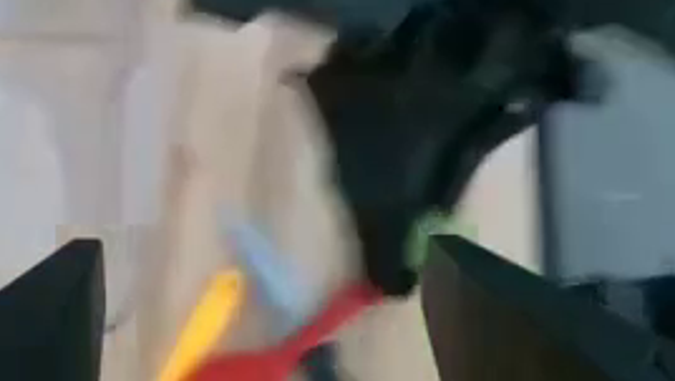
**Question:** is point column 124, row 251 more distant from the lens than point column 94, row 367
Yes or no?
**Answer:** Yes.

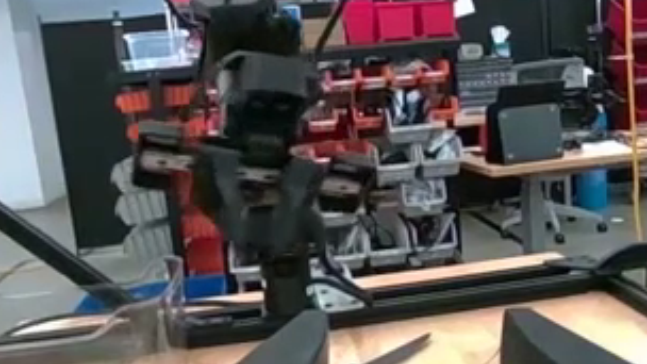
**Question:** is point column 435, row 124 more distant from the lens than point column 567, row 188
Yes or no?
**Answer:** No.

